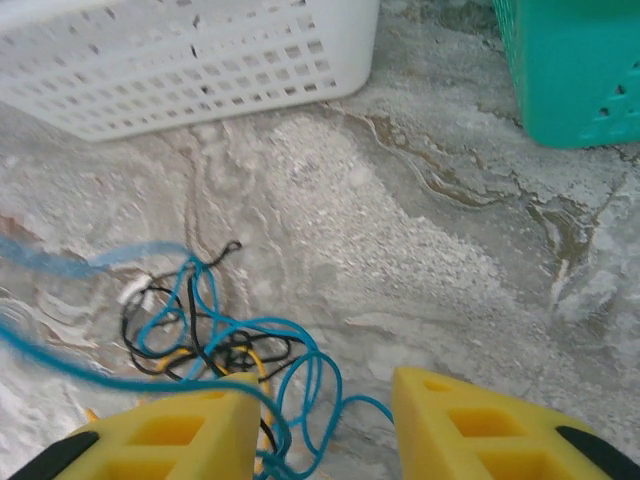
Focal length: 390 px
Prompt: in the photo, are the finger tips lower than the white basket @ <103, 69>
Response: Yes.

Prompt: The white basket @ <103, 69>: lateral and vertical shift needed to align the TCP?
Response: About 0.103 metres to the left and 0.067 metres up.

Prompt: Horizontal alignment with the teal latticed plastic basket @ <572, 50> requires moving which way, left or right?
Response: Right, judging by the image.

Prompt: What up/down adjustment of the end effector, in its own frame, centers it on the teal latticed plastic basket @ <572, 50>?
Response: Roughly 0.074 metres up.

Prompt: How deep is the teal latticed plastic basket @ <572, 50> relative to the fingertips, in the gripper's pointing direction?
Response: Something like 0.059 metres.

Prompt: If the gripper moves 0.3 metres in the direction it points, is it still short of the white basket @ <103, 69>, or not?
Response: no

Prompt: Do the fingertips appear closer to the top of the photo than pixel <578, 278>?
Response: No.

